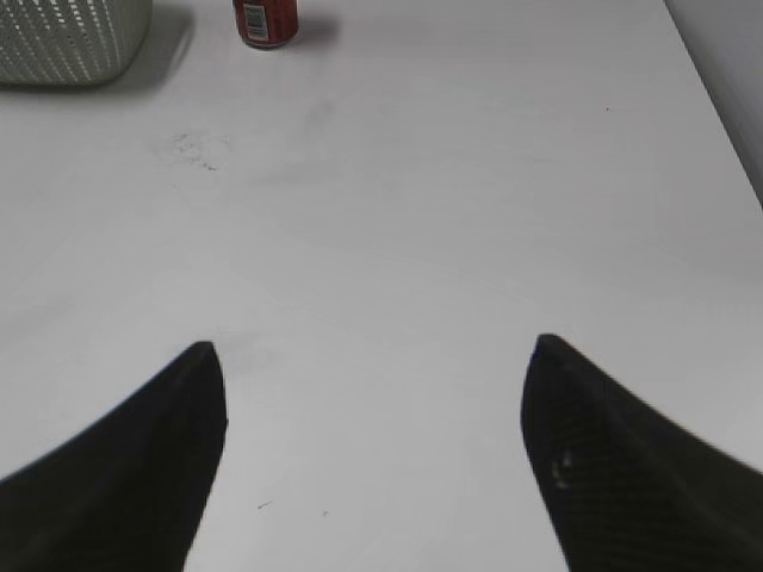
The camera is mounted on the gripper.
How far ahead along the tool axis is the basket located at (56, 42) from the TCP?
37.4 cm in the pointing direction.

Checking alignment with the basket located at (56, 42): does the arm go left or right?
Left for the basket located at (56, 42).

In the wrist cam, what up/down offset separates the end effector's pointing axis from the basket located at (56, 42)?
4.2 cm up in the wrist view.

